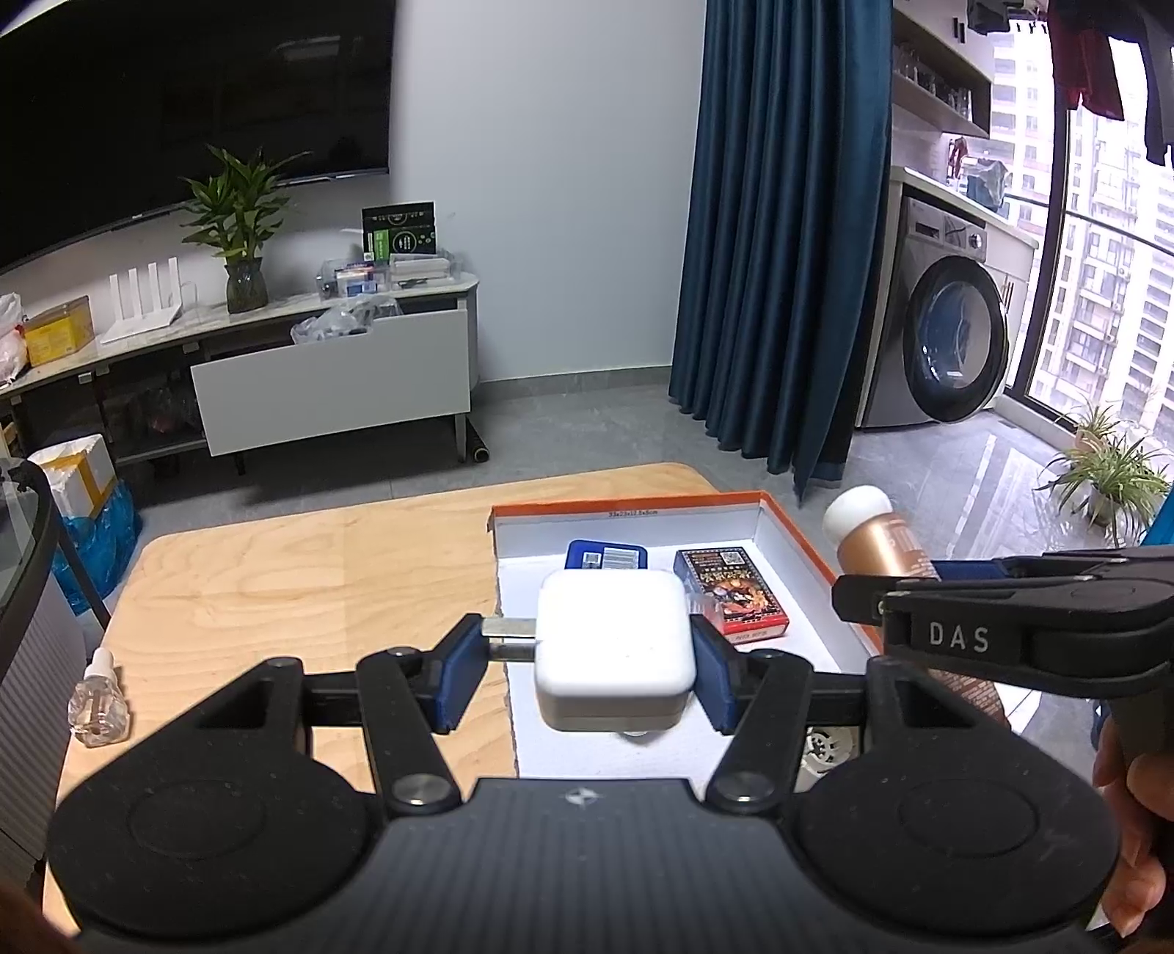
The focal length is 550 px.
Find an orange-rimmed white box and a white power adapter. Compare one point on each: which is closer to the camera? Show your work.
Orange-rimmed white box: at (734, 503), depth ~ 44.0 cm
White power adapter: at (615, 646), depth ~ 12.9 cm
Comparison: 12.9 < 44.0
Answer: white power adapter
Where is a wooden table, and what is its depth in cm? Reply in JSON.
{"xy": [294, 573], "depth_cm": 40.0}
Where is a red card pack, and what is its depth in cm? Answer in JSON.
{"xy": [731, 595], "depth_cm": 37.1}
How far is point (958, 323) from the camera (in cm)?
134.6
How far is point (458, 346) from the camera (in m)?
1.10
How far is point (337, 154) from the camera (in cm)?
107.4
